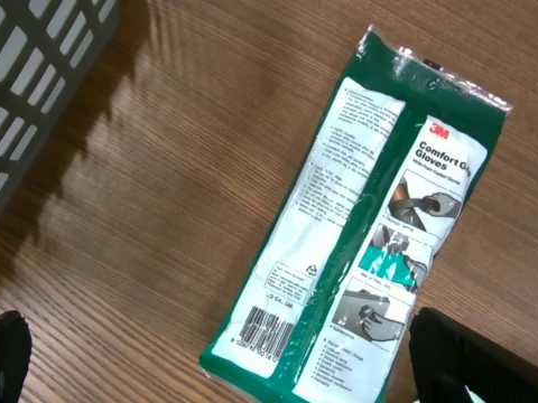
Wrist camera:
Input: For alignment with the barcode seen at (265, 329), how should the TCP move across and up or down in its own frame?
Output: 0.033 metres right / 0.130 metres down.
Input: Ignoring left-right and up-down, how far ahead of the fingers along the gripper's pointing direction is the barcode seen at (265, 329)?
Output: 0.129 metres.
